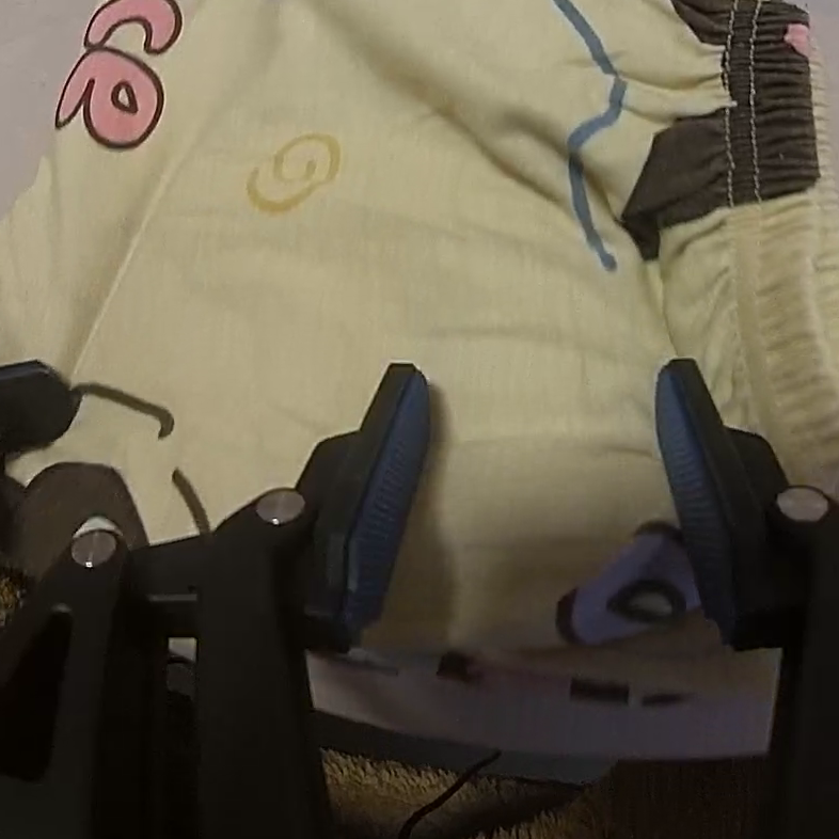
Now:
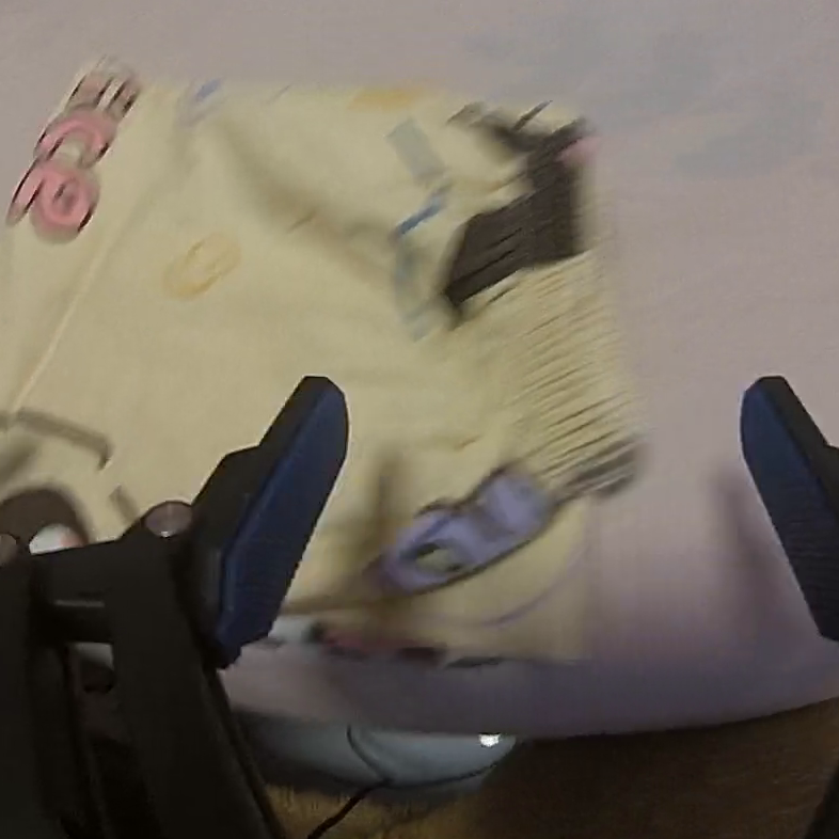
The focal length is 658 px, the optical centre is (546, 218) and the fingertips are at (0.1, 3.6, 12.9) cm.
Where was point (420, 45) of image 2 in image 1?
out of view
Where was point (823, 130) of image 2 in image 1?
out of view
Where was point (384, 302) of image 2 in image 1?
[550, 216]
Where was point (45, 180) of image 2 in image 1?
[99, 73]
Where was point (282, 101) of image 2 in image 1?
out of view
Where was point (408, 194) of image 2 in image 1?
[574, 76]
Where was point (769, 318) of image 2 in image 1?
out of view
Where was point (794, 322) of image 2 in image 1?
out of view
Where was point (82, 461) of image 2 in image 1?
[141, 429]
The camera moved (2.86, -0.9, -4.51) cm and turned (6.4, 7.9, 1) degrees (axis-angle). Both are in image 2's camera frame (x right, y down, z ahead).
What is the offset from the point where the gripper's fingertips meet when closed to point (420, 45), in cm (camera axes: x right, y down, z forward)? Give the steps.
Match in image 1: out of view, so can't triangulate
Depth by eye ≈ 29.0 cm
Right of the camera ≈ -5.8 cm
Down from the camera ≈ -7.9 cm
From the fingertips = (right, down, depth) - fingertips = (-5.8, -7.9, 29.0) - (0.1, 3.6, 12.9) = (-5.9, -11.5, 16.1) cm
Is that point where the fingertips would close? no
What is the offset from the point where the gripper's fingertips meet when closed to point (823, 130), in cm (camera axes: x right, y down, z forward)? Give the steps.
Match in image 1: out of view, so can't triangulate
Depth by eye ≈ 24.2 cm
Right of the camera ≈ 10.9 cm
Down from the camera ≈ -3.4 cm
From the fingertips = (right, down, depth) - fingertips = (10.9, -3.4, 24.2) - (0.1, 3.6, 12.9) = (10.8, -7.0, 11.3) cm
Is that point where the fingertips would close? no
